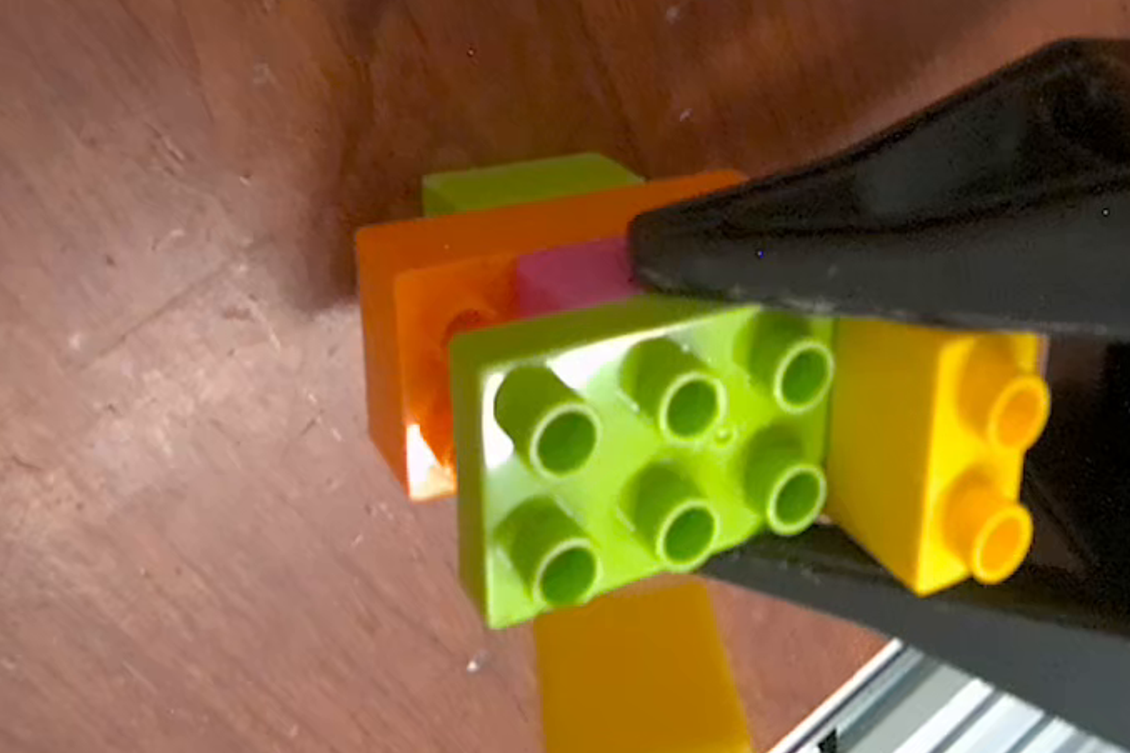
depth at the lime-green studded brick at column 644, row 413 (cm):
14
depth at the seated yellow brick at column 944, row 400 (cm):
14
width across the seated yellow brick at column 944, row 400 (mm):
25
